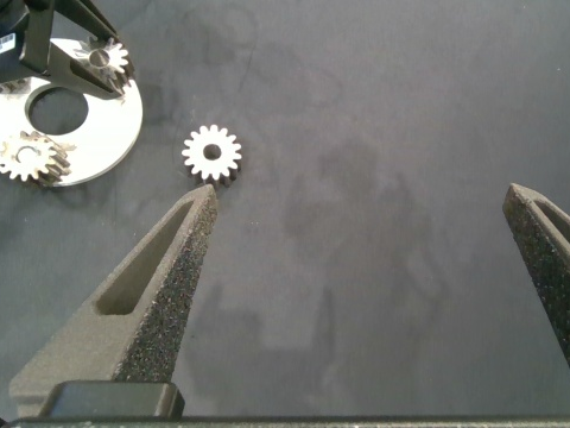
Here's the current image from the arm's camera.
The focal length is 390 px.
### In this picture, how far from the camera is the white disc @ (101, 142) (millimeters)? A rough figure will do. Tell me briefly.
That's 342 millimetres.

### I'd like to know the width of the smaller gear @ (101, 55). Give it in millimeters. A rough figure will do. Tell me briefly.
I'd say 46 millimetres.

### How far does the smaller gear @ (101, 55) lie from the point of view of this shot (millimeters)? A rough figure will do. Tell me briefly.
Approximately 322 millimetres.

